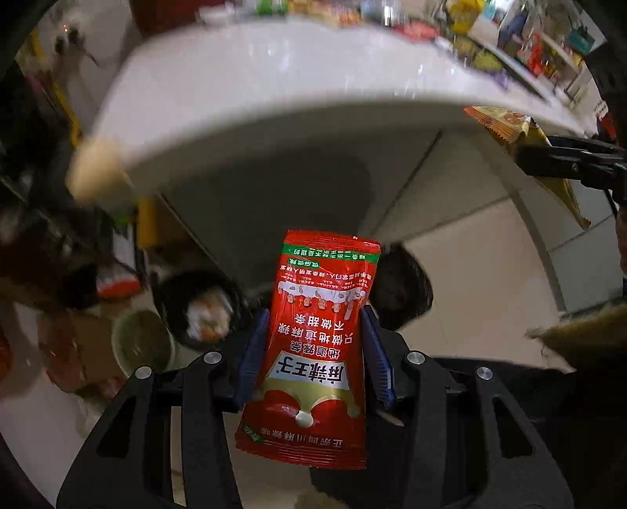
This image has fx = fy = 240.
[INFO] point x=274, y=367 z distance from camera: 0.099 metres
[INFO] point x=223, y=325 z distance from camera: 0.680 metres
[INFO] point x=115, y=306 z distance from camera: 0.704 metres
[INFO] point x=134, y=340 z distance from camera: 0.652 metres
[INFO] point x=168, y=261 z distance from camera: 0.758 metres
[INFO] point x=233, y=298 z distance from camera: 0.673 metres
